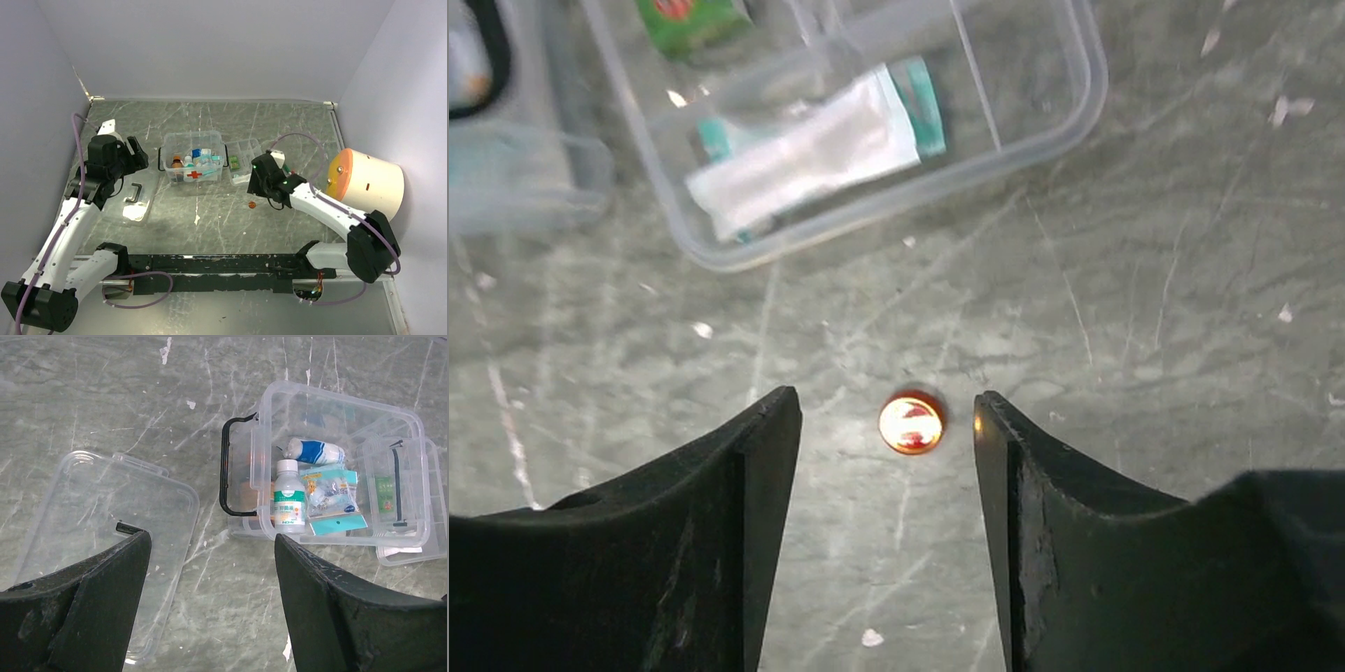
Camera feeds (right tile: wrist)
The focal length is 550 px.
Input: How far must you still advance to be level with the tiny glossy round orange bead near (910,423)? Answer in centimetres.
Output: Something like 2.8 centimetres.
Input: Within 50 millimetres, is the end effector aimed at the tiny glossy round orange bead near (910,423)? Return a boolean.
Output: false
